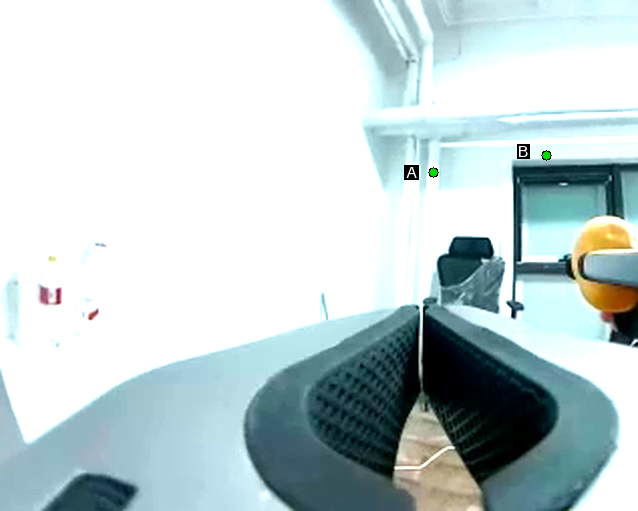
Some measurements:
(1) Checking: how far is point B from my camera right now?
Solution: About 1.84 m.
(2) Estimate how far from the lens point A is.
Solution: About 2.18 m.
